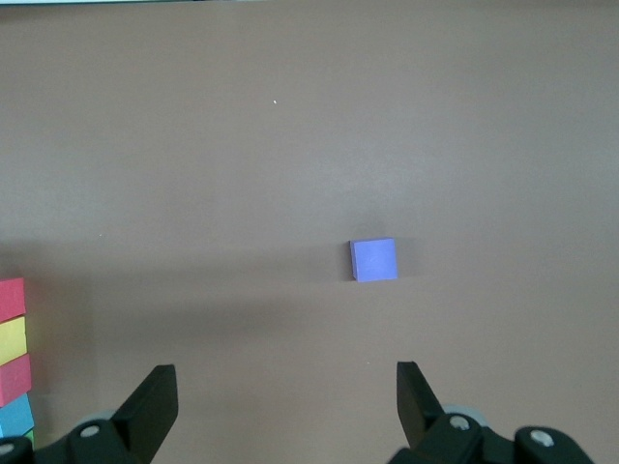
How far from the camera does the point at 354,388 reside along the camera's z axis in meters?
0.623

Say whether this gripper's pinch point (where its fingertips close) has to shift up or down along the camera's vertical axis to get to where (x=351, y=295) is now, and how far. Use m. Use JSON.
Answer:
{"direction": "down", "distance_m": 0.042}

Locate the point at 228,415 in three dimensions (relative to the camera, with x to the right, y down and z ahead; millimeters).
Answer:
(-139, 304, 622)

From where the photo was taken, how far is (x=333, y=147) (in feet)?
1.984

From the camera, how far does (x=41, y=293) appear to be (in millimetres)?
610

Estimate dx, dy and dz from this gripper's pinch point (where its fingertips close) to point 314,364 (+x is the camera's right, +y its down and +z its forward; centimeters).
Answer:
(1.6, 15.8, 45.7)

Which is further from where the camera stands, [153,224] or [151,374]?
[153,224]

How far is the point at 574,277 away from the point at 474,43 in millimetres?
419

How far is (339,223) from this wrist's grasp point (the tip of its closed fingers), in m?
0.456

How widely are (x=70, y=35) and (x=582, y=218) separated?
0.885 m

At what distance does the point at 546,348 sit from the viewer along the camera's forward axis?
24.48 inches

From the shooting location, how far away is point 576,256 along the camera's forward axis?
24.22 inches

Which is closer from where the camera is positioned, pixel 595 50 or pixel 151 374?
pixel 151 374

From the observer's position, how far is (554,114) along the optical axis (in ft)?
1.984

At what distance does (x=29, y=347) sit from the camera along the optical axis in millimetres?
615

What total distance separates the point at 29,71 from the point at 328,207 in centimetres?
52.8

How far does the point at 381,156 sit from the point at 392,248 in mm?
157

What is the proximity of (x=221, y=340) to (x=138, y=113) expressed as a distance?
393 mm

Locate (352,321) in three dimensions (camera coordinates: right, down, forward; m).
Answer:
(0.067, 0.145, 0.618)

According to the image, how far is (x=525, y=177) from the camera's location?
60.9 cm

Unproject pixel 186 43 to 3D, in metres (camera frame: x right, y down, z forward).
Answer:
(-0.201, -0.306, 0.595)

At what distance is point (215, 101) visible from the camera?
59.9 centimetres

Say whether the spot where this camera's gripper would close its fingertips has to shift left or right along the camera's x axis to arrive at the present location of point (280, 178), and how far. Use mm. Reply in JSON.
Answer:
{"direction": "left", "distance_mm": 41}

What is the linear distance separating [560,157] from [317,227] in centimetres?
41.5

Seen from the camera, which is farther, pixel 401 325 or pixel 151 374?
pixel 401 325
